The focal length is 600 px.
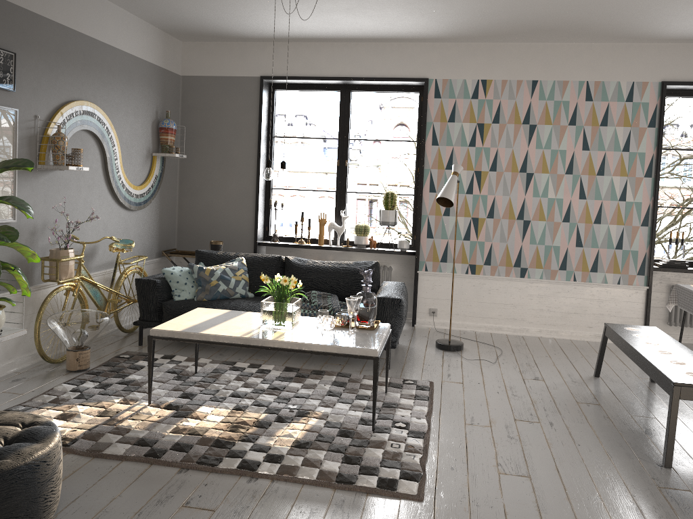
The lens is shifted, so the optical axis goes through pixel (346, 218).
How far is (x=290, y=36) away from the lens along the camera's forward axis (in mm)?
6280

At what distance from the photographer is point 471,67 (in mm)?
6193

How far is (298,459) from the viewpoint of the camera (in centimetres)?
309

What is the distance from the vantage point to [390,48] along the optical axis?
20.8 ft

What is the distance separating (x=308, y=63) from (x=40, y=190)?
309 cm

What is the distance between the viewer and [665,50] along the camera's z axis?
5865 mm

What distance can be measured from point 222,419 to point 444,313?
10.7ft

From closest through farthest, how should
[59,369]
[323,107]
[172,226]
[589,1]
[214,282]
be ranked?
[59,369], [589,1], [214,282], [172,226], [323,107]

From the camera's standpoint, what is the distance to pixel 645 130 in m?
5.93

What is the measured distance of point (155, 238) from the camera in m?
6.37

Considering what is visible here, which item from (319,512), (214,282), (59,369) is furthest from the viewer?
(214,282)

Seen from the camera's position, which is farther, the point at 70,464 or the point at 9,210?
the point at 9,210

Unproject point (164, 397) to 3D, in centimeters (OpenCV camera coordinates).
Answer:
(-119, 118, 392)

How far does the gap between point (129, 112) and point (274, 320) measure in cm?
298

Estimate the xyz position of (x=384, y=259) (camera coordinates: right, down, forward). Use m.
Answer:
(0.43, 0.46, 6.72)

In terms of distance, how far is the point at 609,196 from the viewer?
6.01 metres

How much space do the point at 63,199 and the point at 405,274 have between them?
3.57m

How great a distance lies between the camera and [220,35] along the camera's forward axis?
636 centimetres

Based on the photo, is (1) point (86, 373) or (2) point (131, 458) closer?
(2) point (131, 458)

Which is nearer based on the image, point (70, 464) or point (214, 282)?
point (70, 464)

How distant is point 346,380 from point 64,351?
235 cm

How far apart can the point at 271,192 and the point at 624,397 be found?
4.13 m

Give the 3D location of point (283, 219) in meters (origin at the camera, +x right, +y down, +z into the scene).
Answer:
(-4.09, 0.04, 38.66)
